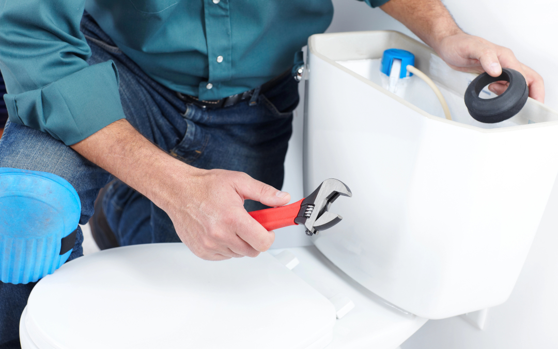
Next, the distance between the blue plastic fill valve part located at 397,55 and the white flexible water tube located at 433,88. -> approx. 3.1 inches
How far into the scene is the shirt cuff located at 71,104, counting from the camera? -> approx. 38.3 inches
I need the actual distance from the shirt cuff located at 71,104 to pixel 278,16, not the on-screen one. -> approx. 14.9 inches
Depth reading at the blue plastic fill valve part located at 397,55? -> approx. 42.4 inches
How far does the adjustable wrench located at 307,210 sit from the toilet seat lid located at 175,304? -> approx. 8.8 inches
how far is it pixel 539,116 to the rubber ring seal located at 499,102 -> approx. 2.4 inches
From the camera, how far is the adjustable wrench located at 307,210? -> approx. 34.6 inches
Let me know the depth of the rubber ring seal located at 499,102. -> approx. 35.6 inches
